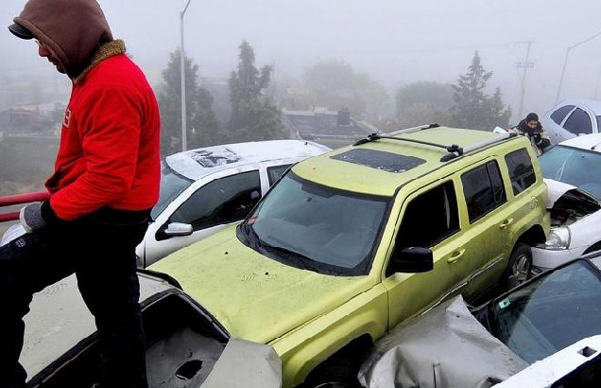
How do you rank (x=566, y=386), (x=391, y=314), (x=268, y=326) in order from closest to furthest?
(x=566, y=386) < (x=268, y=326) < (x=391, y=314)

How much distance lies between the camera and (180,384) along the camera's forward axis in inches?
99.4

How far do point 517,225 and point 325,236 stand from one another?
2.10 meters

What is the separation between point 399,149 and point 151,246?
8.58 ft

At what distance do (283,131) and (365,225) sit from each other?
4081 cm

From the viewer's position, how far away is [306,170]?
4.30 metres

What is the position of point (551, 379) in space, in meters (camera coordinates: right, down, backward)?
(0.91, 0.68, -1.66)

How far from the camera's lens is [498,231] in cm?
422

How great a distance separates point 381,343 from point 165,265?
1.74 m

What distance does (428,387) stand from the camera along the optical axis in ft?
8.52

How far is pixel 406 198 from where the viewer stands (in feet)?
11.7

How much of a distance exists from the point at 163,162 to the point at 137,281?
4.14 metres

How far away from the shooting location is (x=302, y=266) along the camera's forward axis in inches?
134

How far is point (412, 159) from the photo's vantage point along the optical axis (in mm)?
4238

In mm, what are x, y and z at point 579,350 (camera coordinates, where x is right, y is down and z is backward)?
(1126, 631, -1825)

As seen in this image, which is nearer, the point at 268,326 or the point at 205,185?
the point at 268,326

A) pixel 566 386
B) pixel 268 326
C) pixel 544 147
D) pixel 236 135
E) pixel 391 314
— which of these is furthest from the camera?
pixel 236 135

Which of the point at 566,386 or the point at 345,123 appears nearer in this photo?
the point at 566,386

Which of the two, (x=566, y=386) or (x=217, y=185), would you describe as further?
(x=217, y=185)

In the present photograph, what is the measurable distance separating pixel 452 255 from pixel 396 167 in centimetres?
90

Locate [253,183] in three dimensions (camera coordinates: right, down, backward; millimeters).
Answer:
(-527, -125, -5446)

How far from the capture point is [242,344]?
2.48 metres

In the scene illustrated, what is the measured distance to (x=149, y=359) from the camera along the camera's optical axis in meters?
2.73
